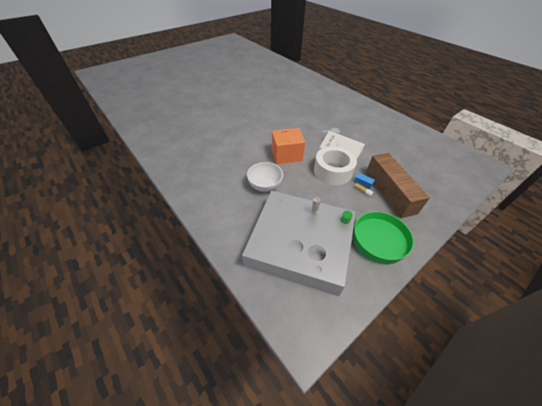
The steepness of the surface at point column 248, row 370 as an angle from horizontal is 0°.
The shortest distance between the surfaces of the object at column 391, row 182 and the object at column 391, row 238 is 0.031 metres.
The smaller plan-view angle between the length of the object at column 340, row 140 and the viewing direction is 56°.
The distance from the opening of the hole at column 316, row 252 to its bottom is 0.024 metres.
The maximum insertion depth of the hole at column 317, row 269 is 0.005 metres.
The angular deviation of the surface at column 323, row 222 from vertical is 90°.
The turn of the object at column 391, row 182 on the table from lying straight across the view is 74°.
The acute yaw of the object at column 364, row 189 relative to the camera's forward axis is 47°.
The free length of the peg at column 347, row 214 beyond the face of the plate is 0.021 metres.
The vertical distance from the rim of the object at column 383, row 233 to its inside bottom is 0.022 metres.
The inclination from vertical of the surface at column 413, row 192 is 90°.
